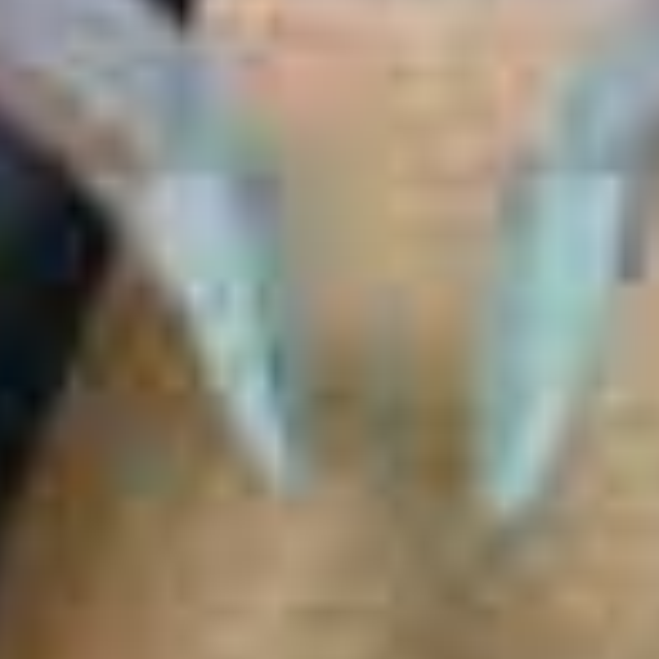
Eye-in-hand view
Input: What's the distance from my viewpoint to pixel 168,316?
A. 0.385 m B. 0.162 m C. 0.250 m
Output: A. 0.385 m
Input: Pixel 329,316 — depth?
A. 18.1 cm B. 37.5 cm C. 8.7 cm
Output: B. 37.5 cm
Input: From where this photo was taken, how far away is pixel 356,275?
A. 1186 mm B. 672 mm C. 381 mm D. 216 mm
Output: C. 381 mm
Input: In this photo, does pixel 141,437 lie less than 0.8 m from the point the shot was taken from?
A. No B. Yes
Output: B. Yes
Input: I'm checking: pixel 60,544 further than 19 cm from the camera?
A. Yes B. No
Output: A. Yes
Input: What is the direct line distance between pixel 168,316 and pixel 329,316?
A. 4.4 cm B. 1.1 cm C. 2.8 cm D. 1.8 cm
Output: A. 4.4 cm
